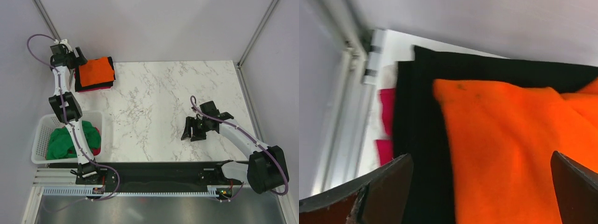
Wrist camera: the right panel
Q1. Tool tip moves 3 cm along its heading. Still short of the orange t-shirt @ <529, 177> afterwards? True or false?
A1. false

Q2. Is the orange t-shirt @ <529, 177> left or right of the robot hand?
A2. Right.

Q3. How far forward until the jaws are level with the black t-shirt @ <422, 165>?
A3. About 2.5 cm, forward only.

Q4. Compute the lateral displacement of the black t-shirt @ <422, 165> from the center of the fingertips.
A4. That's 5.0 cm to the left.

